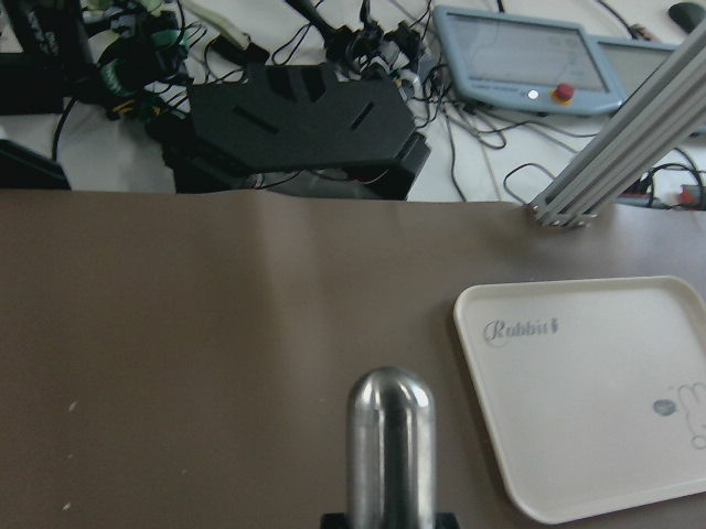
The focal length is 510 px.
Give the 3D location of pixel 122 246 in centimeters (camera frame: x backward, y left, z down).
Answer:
(-45.4, 20.4, -1.9)

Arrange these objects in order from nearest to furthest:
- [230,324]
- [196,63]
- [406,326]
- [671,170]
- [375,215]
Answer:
[230,324] → [406,326] → [375,215] → [196,63] → [671,170]

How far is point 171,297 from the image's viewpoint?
444 mm

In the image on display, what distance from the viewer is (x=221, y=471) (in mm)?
391

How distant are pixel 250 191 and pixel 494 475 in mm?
345

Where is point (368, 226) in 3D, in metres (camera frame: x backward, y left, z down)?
(-0.526, -0.016, -0.042)

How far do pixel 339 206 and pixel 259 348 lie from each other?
6.77 inches

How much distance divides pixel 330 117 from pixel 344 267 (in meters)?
0.174

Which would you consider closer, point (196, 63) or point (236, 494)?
point (236, 494)

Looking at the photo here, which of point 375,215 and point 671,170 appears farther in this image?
point 671,170

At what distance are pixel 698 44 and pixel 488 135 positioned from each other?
1.323 feet

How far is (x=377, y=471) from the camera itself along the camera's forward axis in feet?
0.370

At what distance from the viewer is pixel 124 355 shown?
1.354 feet

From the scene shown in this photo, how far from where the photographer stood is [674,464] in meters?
0.484

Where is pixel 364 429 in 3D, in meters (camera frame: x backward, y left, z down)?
(-0.117, -0.003, 0.037)

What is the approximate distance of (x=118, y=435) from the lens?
0.385m

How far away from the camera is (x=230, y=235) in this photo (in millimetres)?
484

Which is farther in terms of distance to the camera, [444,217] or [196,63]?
[196,63]

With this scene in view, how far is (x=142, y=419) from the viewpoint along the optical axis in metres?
0.394

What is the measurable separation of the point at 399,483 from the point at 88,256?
412 mm

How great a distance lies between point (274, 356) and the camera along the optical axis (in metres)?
0.442

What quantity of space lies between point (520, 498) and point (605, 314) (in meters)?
0.225

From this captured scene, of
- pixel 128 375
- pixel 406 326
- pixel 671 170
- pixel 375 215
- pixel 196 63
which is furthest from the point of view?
pixel 671 170
